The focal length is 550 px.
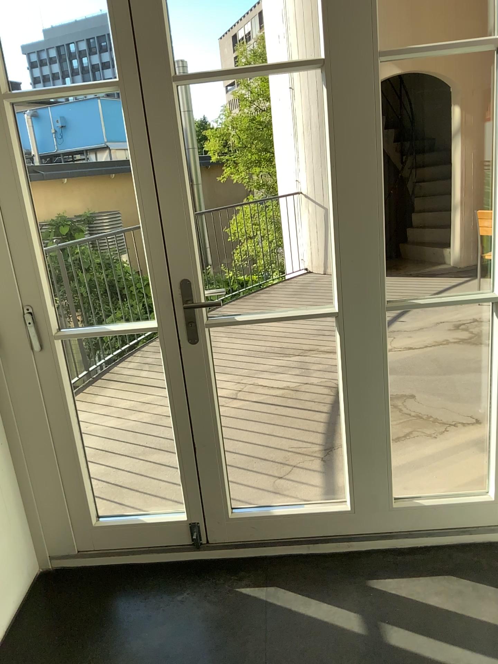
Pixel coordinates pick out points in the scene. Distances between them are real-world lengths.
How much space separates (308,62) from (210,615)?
1.84 meters

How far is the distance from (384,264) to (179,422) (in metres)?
0.92

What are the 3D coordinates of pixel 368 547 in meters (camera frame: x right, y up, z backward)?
(0.46, -0.84, -2.13)

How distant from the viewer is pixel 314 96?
5.68 feet

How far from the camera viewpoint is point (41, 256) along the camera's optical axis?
1879mm

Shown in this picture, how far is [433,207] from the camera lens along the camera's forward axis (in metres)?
4.22

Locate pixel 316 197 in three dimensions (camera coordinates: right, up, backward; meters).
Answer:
(0.22, 0.43, -1.80)

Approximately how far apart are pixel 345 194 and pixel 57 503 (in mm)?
1563

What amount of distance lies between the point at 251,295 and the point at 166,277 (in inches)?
14.0

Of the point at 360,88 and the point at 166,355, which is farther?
the point at 166,355

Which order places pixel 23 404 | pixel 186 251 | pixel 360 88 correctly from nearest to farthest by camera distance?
pixel 360 88
pixel 186 251
pixel 23 404

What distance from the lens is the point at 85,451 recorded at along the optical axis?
2168 mm

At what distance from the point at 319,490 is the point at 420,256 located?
235 cm

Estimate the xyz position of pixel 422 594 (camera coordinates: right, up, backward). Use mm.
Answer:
(590, -902, -1890)

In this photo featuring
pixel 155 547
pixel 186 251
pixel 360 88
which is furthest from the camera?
pixel 155 547

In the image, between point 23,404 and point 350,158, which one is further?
point 23,404

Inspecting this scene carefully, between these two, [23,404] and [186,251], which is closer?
[186,251]

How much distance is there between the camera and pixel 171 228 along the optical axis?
5.95ft

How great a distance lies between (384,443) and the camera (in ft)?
6.65

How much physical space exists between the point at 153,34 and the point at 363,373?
1274 millimetres

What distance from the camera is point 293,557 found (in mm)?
2131

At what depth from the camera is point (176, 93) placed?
1706mm

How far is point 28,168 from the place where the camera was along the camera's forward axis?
2.48 metres
